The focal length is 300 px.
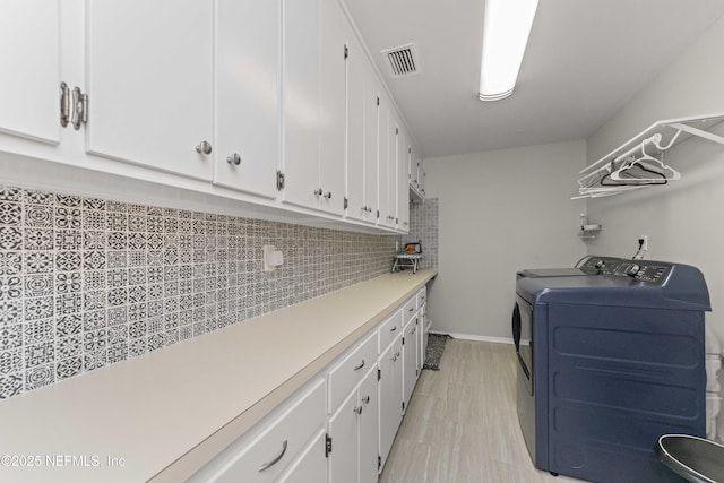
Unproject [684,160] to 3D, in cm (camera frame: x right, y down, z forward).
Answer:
(199, -50, 186)

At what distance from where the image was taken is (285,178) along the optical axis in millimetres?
1068

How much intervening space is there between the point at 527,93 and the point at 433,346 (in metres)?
2.73

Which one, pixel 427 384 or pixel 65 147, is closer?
pixel 65 147

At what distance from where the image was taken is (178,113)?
69 cm

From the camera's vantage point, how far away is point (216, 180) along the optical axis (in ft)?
2.58

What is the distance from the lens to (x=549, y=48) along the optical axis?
5.97 ft

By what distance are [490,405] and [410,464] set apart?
95 cm

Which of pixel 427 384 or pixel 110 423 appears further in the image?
pixel 427 384

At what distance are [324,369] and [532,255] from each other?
3.46 m

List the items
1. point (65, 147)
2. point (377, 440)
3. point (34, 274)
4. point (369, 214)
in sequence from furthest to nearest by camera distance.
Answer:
1. point (369, 214)
2. point (377, 440)
3. point (34, 274)
4. point (65, 147)

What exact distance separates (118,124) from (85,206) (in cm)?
34

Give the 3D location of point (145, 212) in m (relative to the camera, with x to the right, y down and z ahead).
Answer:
(-0.65, -0.09, 0.91)

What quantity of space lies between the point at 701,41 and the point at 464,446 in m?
2.72

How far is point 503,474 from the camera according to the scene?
166 centimetres

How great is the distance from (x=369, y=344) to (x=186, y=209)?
89 cm

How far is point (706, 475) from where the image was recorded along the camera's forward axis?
3.71 ft

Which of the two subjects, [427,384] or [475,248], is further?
[475,248]

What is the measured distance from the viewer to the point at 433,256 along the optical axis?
405cm

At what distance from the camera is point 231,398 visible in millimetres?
619

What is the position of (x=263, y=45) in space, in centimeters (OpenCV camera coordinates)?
(-31, -62, 96)

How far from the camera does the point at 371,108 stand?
1.94 metres

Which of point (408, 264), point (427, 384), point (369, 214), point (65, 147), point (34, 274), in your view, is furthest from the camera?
point (408, 264)
